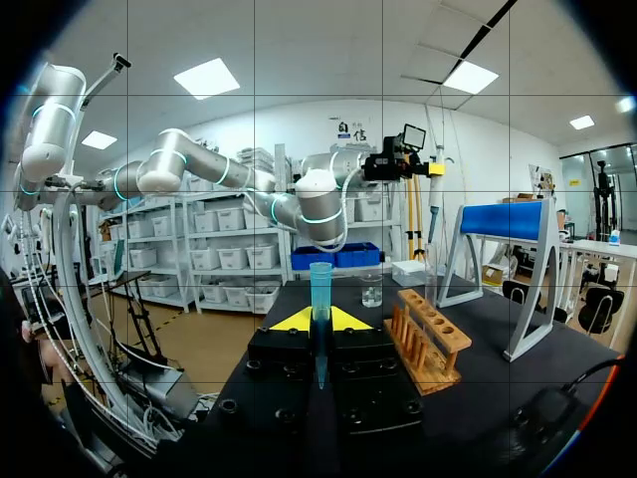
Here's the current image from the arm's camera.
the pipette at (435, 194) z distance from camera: 42cm.
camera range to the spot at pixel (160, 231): 204cm.
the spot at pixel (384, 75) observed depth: 184cm.
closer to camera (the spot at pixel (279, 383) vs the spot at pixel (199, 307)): The spot at pixel (279, 383).
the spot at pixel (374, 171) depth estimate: 48cm.
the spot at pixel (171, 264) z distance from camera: 253cm.
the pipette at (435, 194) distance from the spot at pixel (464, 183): 281cm.
